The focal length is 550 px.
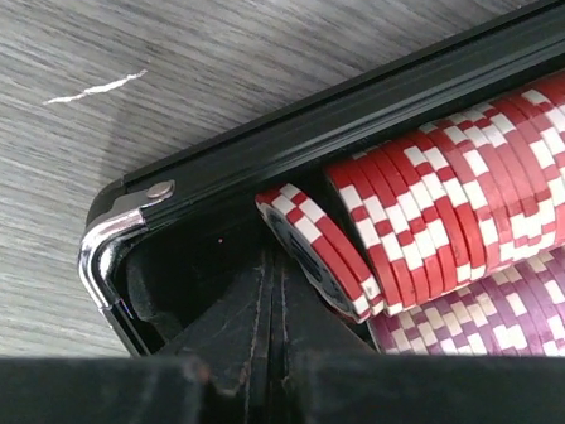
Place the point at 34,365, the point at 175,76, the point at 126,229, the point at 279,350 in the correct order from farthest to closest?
the point at 175,76, the point at 126,229, the point at 279,350, the point at 34,365

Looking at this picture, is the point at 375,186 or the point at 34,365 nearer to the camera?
the point at 34,365

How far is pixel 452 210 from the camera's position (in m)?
0.114

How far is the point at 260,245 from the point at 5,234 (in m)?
0.069

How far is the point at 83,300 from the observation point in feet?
0.525

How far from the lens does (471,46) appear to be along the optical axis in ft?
0.416

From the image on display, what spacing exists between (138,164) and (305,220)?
5.3cm

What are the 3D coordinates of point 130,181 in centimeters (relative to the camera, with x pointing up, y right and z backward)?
(0.7, -3.7, -13.1)

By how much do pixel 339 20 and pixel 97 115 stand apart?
66 millimetres

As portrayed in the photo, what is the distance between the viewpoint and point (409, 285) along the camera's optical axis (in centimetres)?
11.9

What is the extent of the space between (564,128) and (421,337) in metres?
0.059

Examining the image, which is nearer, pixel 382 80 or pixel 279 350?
pixel 279 350

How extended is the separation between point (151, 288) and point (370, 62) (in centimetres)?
8.0

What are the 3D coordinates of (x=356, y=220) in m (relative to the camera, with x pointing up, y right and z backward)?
(-0.002, 0.016, -0.116)

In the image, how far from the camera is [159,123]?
0.462 feet

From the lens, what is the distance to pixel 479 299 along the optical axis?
13.8 cm

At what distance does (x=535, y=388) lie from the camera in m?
0.033

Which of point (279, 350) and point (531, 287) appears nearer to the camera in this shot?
point (279, 350)

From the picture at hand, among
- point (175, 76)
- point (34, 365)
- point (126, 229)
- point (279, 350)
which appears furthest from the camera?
point (175, 76)

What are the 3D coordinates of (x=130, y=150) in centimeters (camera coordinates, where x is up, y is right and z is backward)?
(1.6, -4.0, -14.3)

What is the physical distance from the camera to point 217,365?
0.076m

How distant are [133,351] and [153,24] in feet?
0.254

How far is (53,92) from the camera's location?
0.133 meters
